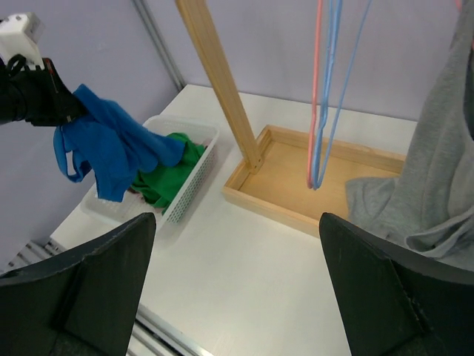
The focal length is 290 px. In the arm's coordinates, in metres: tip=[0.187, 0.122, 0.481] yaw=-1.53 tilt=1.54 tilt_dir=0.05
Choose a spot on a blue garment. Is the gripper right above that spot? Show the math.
Blue garment: at (107, 142)
Spot straight below the gripper: (307, 352)
Offset right in the image ≈ -0.284 m
Offset up in the image ≈ 0.295 m
Image right, in the arm's axes = (cos(yaw), sin(yaw)) = (cos(-1.53), sin(-1.53)) = (0.041, -0.999)
Image up, in the arm's axes = (-sin(yaw), cos(yaw)) = (0.999, 0.041)
Move = offset right * image right + offset up * image up = -0.284 * (0.041, -0.999) + 0.295 * (0.999, 0.041) = (0.283, 0.296) m
Target = tip + move = (0.187, 0.122) + (0.283, 0.296) = (0.470, 0.418) m
Length of the move = sqrt(0.283^2 + 0.296^2) = 0.410 m
Lined up (within 0.02 m)? 0.410 >= 0.02, so no
